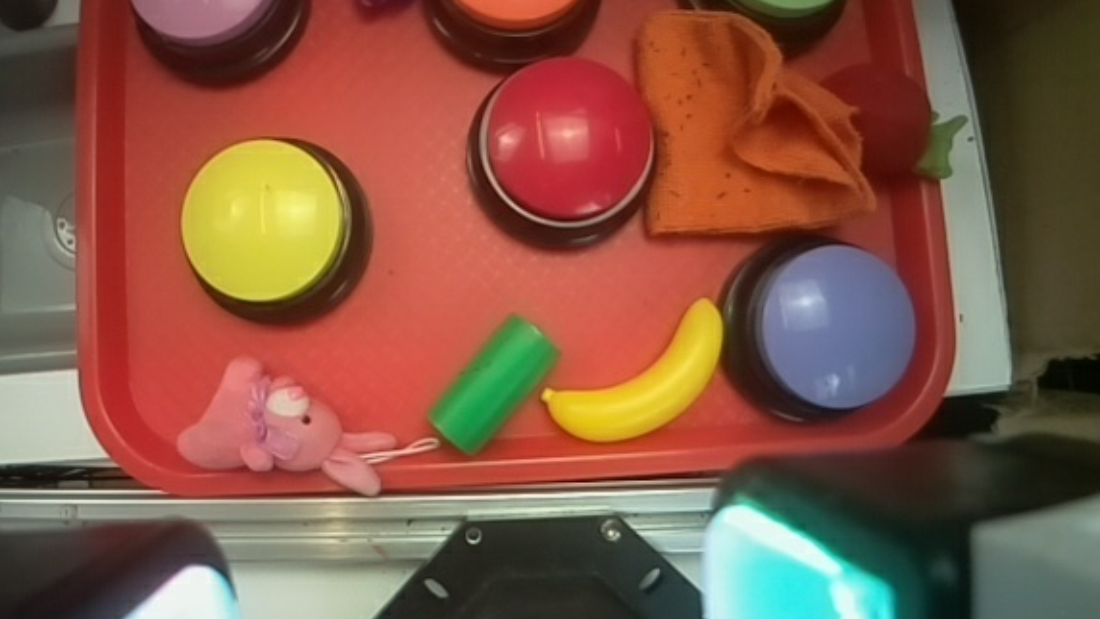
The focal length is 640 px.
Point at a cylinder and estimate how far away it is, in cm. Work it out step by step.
Position in the image: (491, 383)
Opposite edges: (448, 441), (541, 331)
Size in the image = √((541 − 448)² + (441 − 331)²) = 144 px
Physical size ≈ 6.1 cm
Distance = focal length × physical size / size in the image = 640 × 6.1 / 144 = 27.1 cm
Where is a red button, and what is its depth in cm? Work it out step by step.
Position in the image: (568, 143)
Opposite edges: (482, 145), (650, 134)
Size in the image = √((650 − 482)² + (145 − 134)²) = 168 px
Physical size ≈ 7.4 cm
Distance = focal length × physical size / size in the image = 640 × 7.4 / 168 = 28.2 cm
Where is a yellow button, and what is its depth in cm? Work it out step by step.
Position in the image: (268, 223)
Opposite edges: (181, 221), (345, 221)
Size in the image = 345 − 181 = 164 px
Physical size ≈ 6.9 cm
Distance = focal length × physical size / size in the image = 640 × 6.9 / 164 = 26.9 cm
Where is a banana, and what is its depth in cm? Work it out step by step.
Position in the image: (639, 383)
Opposite edges: (565, 431), (724, 337)
Size in the image = √((724 − 565)² + (431 − 337)²) = 185 px
Physical size ≈ 8.3 cm
Distance = focal length × physical size / size in the image = 640 × 8.3 / 185 = 28.7 cm
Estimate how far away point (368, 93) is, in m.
0.301
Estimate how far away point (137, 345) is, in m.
0.291
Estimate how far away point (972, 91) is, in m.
0.319
